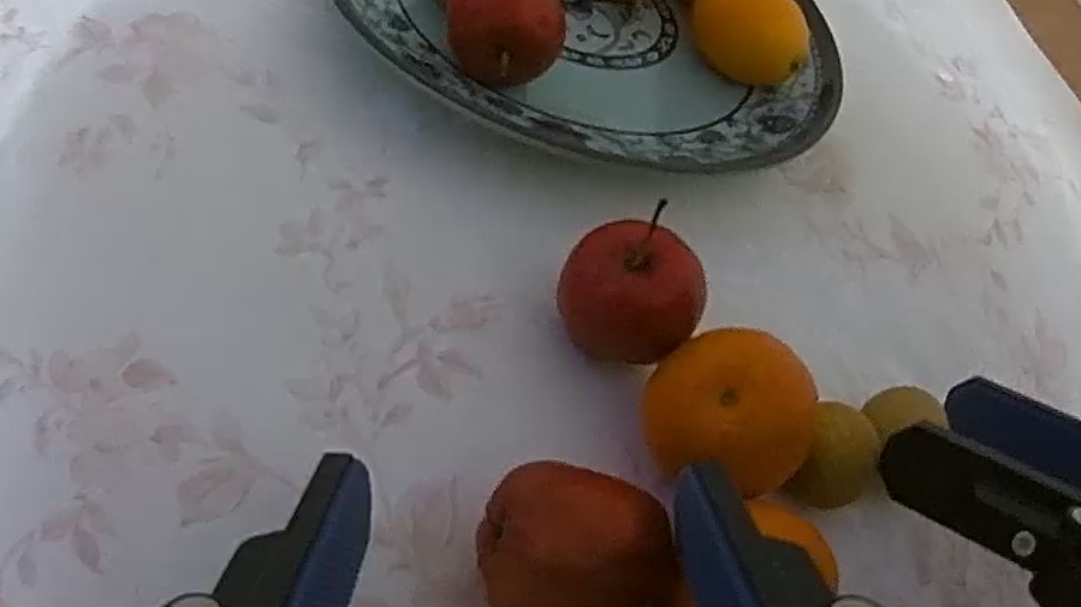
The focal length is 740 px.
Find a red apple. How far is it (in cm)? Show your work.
Pixel: (630, 295)
Endpoints: (564, 320), (700, 263)
Span in pixels = sqrt((700 - 564)**2 + (320 - 263)**2) = 147 px
Physical span ~ 3.1 cm
Distance = focal length * physical span / span in pixels = 740 * 3.1 / 147 = 15.6 cm
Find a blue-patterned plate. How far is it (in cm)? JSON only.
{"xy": [630, 94], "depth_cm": 20.9}
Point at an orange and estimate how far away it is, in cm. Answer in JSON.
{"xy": [730, 398], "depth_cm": 13.2}
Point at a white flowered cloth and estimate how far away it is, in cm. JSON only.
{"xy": [49, 225], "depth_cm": 14.5}
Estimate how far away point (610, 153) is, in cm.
17.5
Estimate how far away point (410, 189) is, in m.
0.18
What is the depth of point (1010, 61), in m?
0.31
